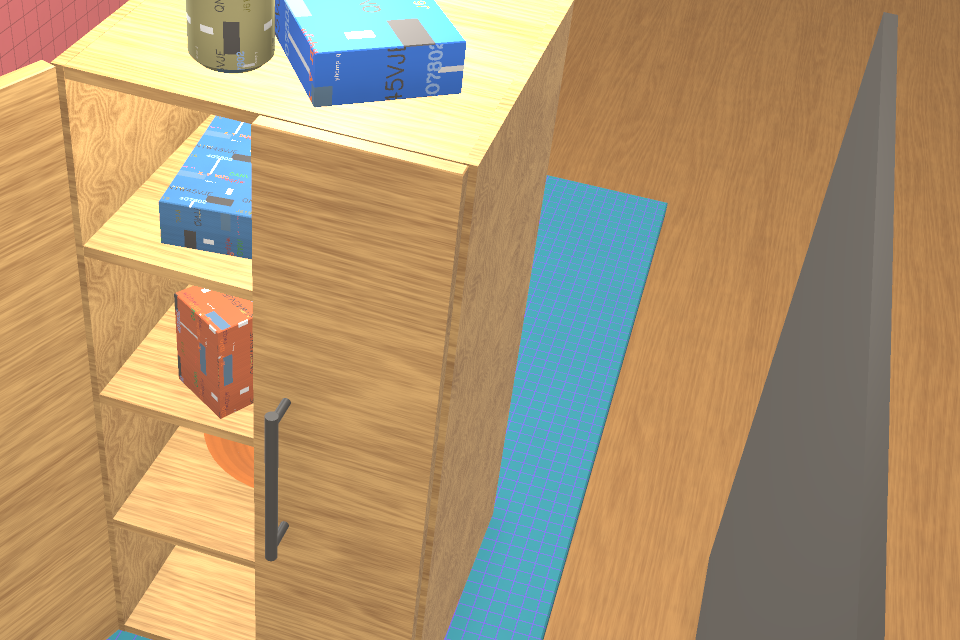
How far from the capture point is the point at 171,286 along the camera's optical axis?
3.988 ft

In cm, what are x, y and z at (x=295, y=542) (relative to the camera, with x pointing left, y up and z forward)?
(16.4, -19.7, 114.1)

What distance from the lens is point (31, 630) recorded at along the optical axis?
3.932ft

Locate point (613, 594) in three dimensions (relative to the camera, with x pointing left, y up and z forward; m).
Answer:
(-0.253, -0.520, 2.436)

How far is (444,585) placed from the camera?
125.4 centimetres

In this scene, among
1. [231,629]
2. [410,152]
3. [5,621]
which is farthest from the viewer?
[231,629]

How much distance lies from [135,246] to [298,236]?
0.172 meters

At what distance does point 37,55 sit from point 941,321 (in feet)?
7.839

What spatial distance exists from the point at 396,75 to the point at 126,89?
194 mm

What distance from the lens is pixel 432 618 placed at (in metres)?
1.231

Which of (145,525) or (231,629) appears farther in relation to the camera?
(231,629)

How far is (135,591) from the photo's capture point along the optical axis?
4.350 ft

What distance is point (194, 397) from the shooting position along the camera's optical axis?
113.2 centimetres

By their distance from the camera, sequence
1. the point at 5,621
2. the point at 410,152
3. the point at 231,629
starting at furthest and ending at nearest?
the point at 231,629
the point at 5,621
the point at 410,152

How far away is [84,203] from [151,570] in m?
0.498

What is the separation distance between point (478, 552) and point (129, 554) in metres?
0.390

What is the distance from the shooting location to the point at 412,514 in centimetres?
107.7

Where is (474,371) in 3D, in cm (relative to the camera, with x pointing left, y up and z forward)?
(0.5, -4.4, 109.3)

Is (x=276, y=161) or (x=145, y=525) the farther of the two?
(x=145, y=525)

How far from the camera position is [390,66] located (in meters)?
0.917

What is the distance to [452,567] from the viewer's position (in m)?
1.277

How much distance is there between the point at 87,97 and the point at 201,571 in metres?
0.602

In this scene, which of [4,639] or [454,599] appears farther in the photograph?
[454,599]
